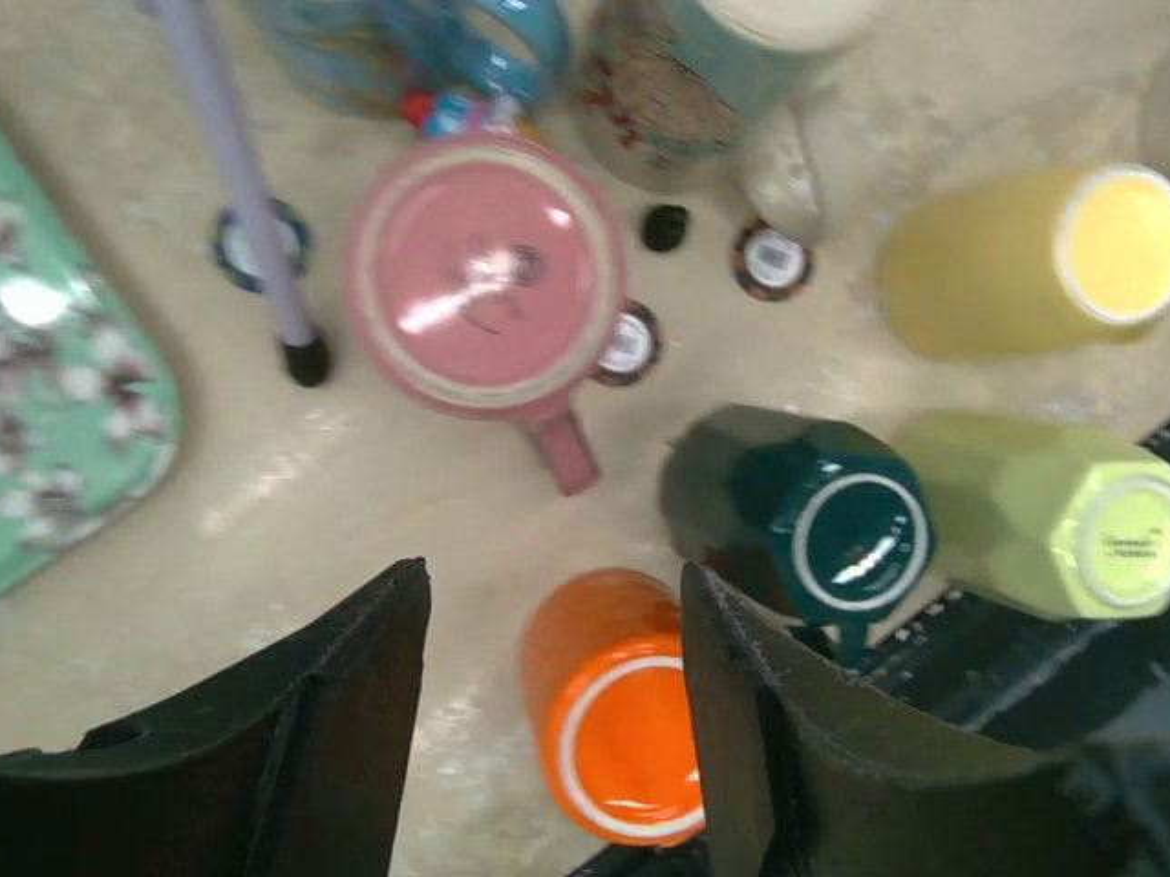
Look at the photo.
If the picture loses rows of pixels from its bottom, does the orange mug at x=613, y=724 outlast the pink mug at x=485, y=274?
No

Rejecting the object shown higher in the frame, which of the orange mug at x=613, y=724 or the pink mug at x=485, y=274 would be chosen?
The orange mug

